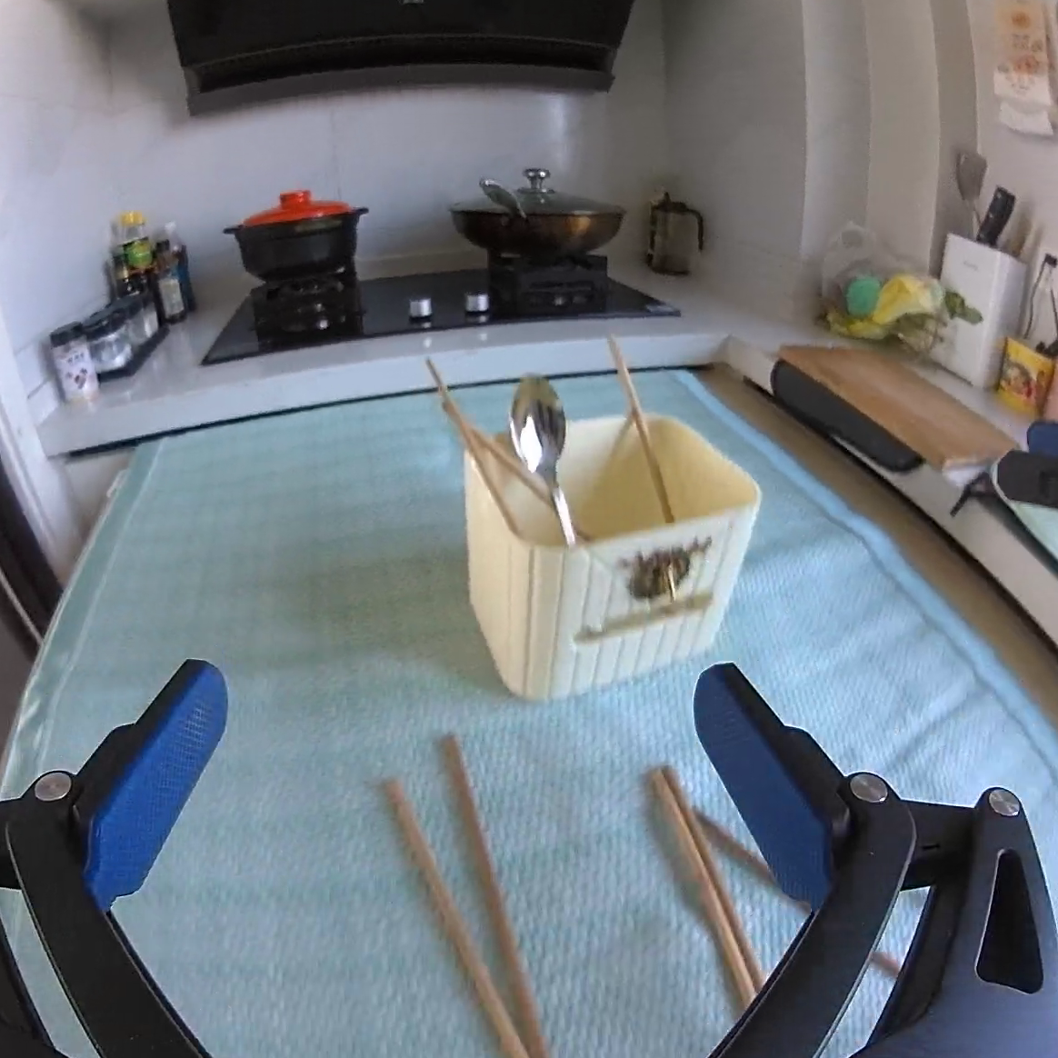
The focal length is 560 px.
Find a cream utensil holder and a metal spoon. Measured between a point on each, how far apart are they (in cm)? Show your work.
Cream utensil holder: pixel (625, 603), depth ≈ 29.8 cm
Metal spoon: pixel (540, 424), depth ≈ 35.3 cm
Difference across the image ≈ 11.4 cm
Depth difference = 35.3 − 29.8 = 5.5 cm
Total distance = √(difference across the image² + depth difference²) = √(11.4² + 5.5²) = 12.7 cm
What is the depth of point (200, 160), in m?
0.93
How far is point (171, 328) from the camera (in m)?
0.96
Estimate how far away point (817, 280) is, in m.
0.82
